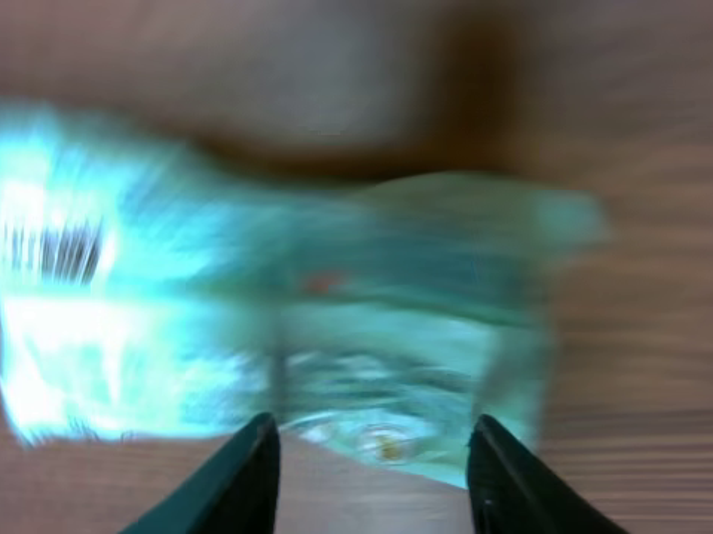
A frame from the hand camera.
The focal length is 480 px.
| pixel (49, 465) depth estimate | 166 mm |
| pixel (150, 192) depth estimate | 111 mm |
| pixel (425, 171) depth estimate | 106 mm |
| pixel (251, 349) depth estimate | 122 mm |
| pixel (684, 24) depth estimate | 88 mm |
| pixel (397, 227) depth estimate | 109 mm |
